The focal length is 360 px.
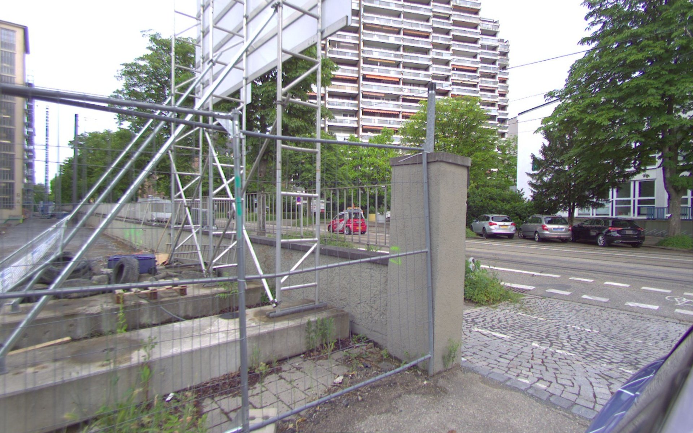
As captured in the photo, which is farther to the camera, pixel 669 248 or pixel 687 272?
pixel 669 248

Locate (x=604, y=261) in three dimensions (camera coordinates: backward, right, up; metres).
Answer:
(-11.64, 8.51, -1.53)

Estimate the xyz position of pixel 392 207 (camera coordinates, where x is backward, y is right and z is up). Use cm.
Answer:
(-357, 50, 5)

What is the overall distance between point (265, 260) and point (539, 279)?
703cm

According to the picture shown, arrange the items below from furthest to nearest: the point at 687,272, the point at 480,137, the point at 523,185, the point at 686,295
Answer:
the point at 523,185 > the point at 480,137 > the point at 687,272 > the point at 686,295

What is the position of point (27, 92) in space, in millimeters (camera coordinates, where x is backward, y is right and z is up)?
(-1651, -1446, 531)

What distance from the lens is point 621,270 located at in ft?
32.2

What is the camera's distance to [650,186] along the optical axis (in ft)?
101

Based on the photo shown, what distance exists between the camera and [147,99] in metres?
1.89

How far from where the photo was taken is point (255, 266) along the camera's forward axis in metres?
6.06

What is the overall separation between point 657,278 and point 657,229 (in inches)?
859

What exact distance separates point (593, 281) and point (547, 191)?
1928 cm

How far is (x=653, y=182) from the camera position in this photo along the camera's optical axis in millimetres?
30778

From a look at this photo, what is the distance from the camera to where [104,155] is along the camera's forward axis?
23.6m

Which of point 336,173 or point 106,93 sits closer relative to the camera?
point 106,93

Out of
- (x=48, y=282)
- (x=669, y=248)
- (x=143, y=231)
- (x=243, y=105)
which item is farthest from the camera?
(x=669, y=248)

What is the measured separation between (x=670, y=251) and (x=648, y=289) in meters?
10.6

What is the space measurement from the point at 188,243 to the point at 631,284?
10.2 m

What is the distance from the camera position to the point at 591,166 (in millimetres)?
19874

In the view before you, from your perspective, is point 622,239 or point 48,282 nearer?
point 48,282

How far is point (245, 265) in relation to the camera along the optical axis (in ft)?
18.6

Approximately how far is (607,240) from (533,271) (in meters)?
10.7

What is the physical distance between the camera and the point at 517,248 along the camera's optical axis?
50.7ft
